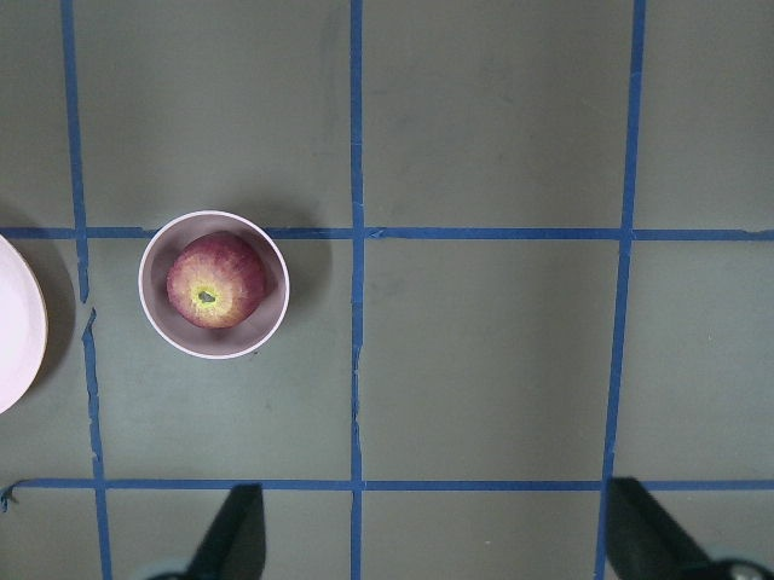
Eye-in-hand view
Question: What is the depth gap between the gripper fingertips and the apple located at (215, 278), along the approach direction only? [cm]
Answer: Approx. 28.7 cm.

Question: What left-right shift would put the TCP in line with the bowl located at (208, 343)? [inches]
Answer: 6.6 in left.

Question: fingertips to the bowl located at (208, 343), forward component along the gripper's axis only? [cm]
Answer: Approx. 31.2 cm.

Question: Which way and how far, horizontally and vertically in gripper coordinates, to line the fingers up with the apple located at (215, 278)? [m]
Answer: 0.152 m left, 0.038 m up.

